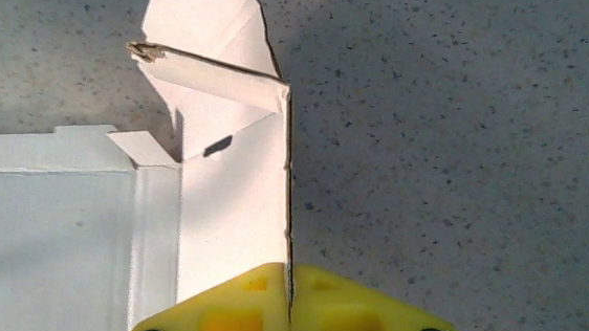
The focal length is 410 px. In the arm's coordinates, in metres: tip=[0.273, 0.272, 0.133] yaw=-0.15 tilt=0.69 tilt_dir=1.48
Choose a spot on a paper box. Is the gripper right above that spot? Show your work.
Paper box: at (81, 230)
Spot straight below the gripper: (303, 252)
Gap right in the image ≈ -0.119 m
Gap up in the image ≈ 0.011 m
Image right, in the arm's axes = (cos(yaw), sin(yaw)) = (cos(-0.15), sin(-0.15)) = (0.989, -0.149)
Image up, in the arm's axes = (-sin(yaw), cos(yaw)) = (0.149, 0.989)
Move = gap right × image right + gap up × image up = -0.119 × (0.989, -0.149) + 0.011 × (0.149, 0.989) = (-0.116, 0.029) m
Goal = tip + move = (0.273, 0.272) + (-0.116, 0.029) = (0.157, 0.301) m
Length of the move = √((-0.116)² + 0.029²) = 0.120 m
Lined up (within 0.02 m)? 0.120 ≥ 0.02, so no
